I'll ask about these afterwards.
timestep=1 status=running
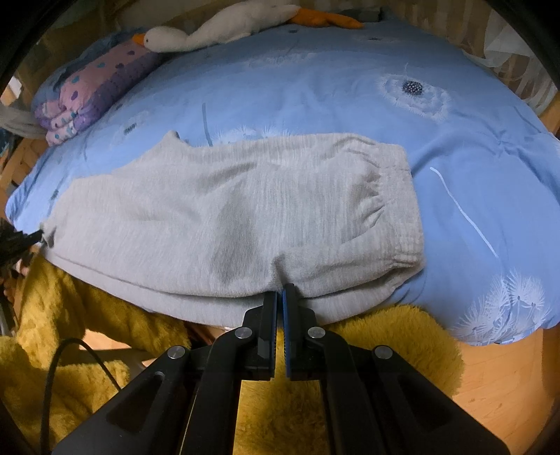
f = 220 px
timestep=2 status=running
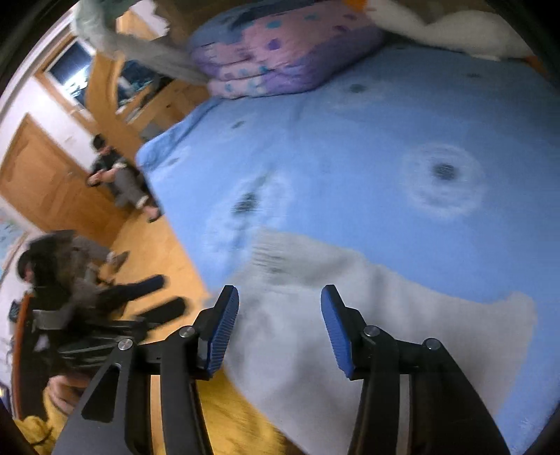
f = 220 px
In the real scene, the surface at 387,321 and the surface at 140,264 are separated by 67 inches, point to point.
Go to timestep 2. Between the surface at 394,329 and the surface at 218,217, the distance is 12 inches.
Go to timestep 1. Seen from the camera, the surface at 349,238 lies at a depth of 5 inches.
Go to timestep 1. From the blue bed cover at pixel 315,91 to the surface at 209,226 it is 11 inches.
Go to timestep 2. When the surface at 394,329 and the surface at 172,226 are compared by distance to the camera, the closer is the surface at 394,329.
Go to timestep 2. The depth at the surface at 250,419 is 6 inches.
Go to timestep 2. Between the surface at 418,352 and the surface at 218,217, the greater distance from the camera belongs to the surface at 218,217.
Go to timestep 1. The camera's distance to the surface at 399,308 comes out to 4 inches.
